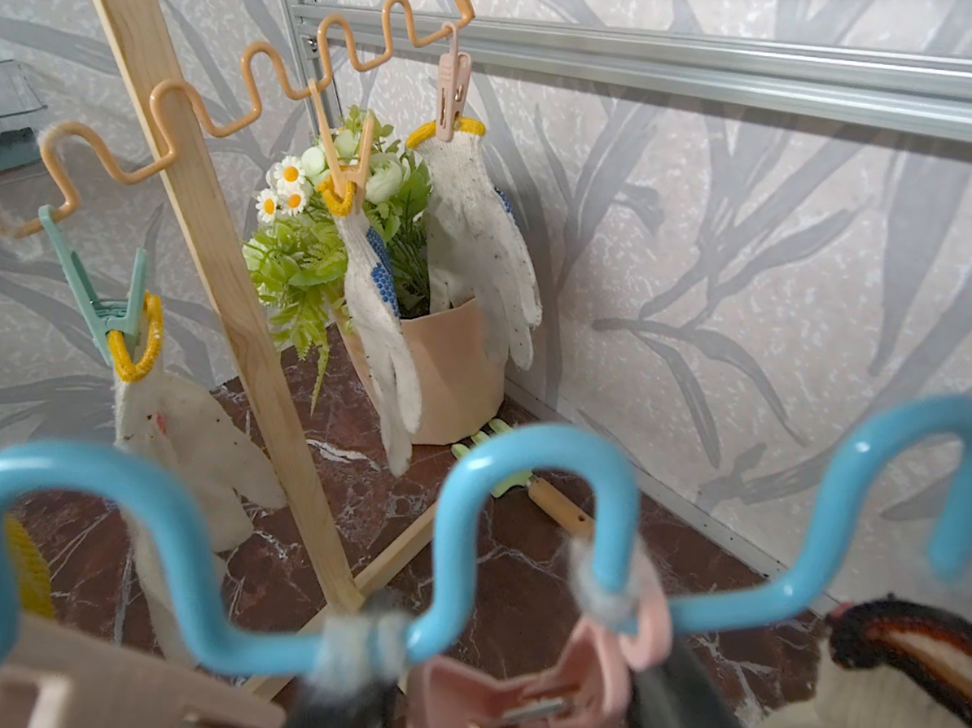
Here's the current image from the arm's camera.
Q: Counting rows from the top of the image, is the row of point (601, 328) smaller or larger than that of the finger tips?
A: smaller
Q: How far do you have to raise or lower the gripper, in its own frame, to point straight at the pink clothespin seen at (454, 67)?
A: 0.052 m up
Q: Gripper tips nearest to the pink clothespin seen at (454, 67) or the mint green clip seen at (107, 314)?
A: mint green clip
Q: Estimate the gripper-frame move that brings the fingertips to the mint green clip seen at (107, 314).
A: 0.191 m to the left / 0.035 m down / 0.167 m forward
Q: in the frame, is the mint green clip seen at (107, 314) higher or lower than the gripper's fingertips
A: higher
